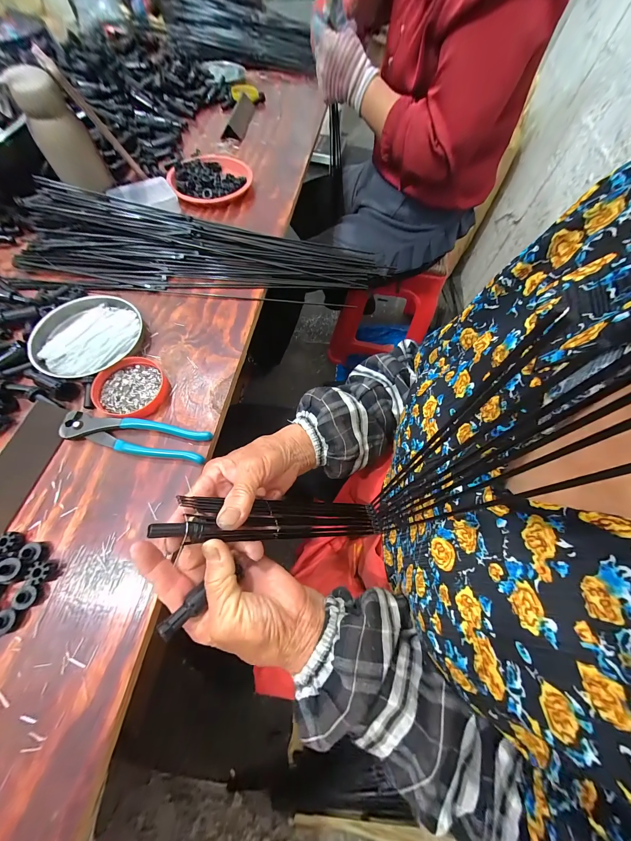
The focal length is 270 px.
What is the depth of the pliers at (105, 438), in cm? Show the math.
Edges: (62, 420), (209, 441)
Actual size across the view ≈ 16.9 cm
Size in the image = √((209 - 62)² + (441 - 420)²) = 148 px
Depth = focal length × actual size / size in the image = 270 × 16.9 / 148 = 30.8 cm
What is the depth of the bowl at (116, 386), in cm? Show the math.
Edges: (90, 387), (170, 387)
Actual size across the view ≈ 9.9 cm
Size in the image = 170 - 90 = 80 px
Depth = focal length × actual size / size in the image = 270 × 9.9 / 80 = 33.4 cm
